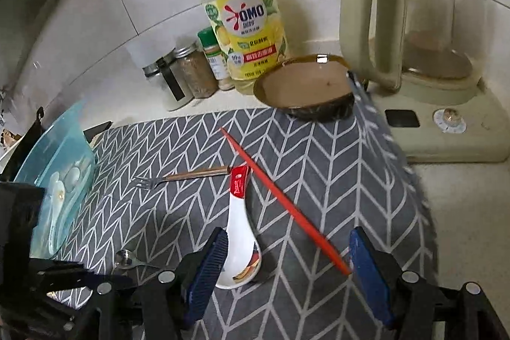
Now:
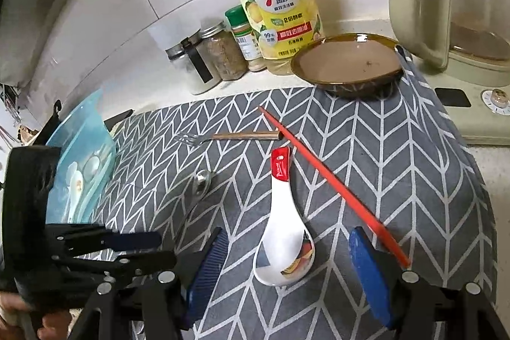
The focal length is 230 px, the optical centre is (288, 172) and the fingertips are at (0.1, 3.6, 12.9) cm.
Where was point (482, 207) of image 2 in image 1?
[424, 222]
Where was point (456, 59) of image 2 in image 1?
[409, 80]
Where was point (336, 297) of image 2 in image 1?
[283, 301]
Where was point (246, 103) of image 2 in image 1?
[213, 122]
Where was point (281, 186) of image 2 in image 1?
[237, 204]
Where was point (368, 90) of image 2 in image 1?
[325, 111]
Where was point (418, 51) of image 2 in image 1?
[369, 76]
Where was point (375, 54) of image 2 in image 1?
[336, 74]
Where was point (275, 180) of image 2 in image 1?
[233, 196]
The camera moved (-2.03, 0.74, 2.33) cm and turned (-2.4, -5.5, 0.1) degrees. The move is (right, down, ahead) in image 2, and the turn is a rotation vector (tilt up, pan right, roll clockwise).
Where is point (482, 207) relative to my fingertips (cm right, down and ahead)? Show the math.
Same point in image 1: (424, 222)
Lens distortion: too large to triangulate
Depth ≈ 11.9 cm
Right of the camera ≈ 13.9 cm
Down from the camera ≈ 2.5 cm
From the fingertips = (right, down, depth) - fingertips = (13.9, 2.5, 11.9) - (0.1, 3.6, 12.9) = (13.8, -1.1, -1.0) cm
Between the fingers? no
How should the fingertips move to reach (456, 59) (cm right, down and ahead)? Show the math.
Same point in image 1: (409, 80)
Lens distortion: too large to triangulate
Depth ≈ 15.5 cm
Right of the camera ≈ 15.9 cm
Down from the camera ≈ -10.7 cm
From the fingertips = (right, down, depth) - fingertips = (15.9, -10.7, 15.5) - (0.1, 3.6, 12.9) = (15.8, -14.3, 2.6) cm
Between the fingers? no
